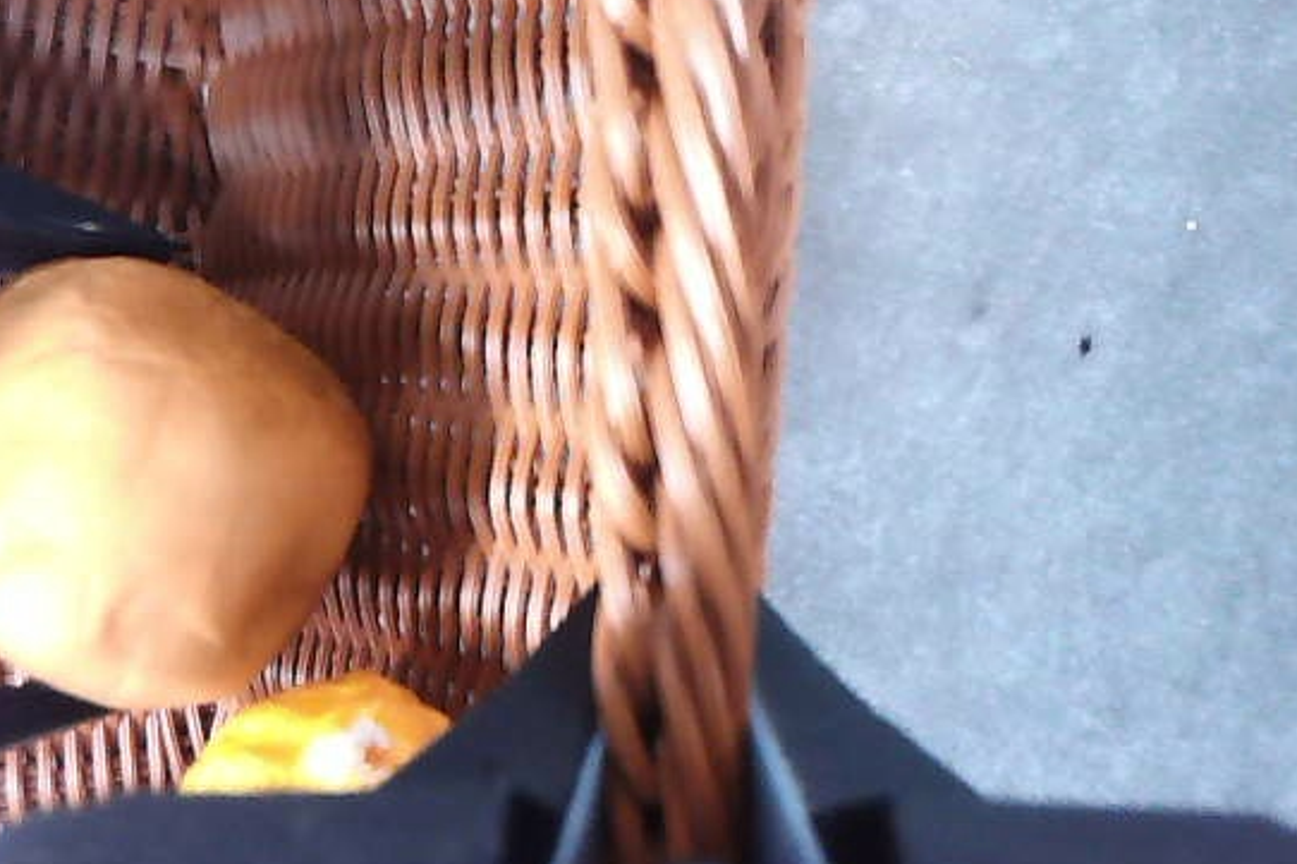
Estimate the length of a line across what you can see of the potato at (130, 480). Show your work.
Real size: about 6.2 cm
Edge pixels: (23, 666), (234, 301)
Size in the image = sqrt((234 - 23)^2 + (666 - 301)^2) = 422 px
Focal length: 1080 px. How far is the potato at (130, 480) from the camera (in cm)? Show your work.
Depth = focal length * real size / size in the image = 1080 * 6.2 / 422 = 15.9 cm
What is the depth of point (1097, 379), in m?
0.236
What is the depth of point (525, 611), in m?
0.177
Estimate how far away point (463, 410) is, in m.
0.186
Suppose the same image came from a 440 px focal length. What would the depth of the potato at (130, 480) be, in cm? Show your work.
Depth = focal length * real size / size in the image = 440 * 6.2 / 422 = 6.5 cm
